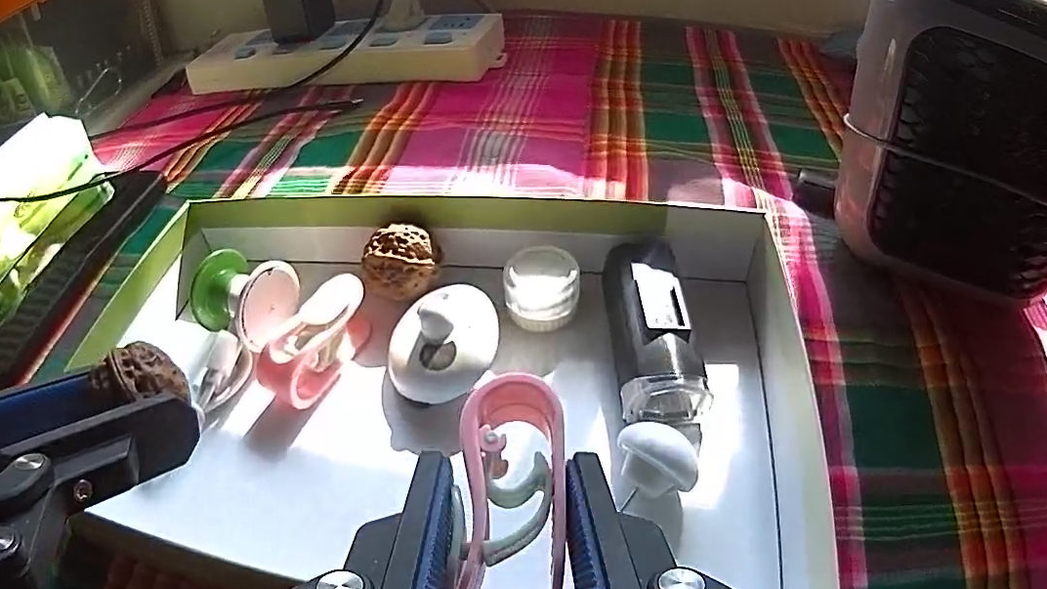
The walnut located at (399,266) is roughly 2.9 cm across.
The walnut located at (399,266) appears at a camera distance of 21.2 cm.
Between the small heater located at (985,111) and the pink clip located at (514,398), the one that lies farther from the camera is the small heater.
